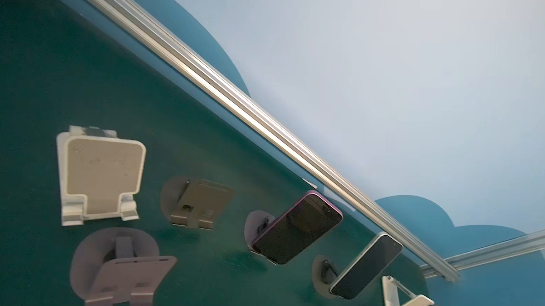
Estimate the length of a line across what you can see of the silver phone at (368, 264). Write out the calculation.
Real span ≈ 14.2 cm
Edge pixels: (339, 296), (393, 238)
Span in the image = √((393 − 339)² + (296 − 238)²) = 79 px
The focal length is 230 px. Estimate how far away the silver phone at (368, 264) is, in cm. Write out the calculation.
Depth = focal length × real span ÷ span in the image = 230 × 14.2 ÷ 79 = 41.3 cm
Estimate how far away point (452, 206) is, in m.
0.619
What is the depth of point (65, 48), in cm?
33.4
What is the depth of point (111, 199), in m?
0.270
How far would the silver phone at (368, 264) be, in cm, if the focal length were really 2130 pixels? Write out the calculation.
Depth = focal length × real span ÷ span in the image = 2130 × 14.2 ÷ 79 = 382.9 cm
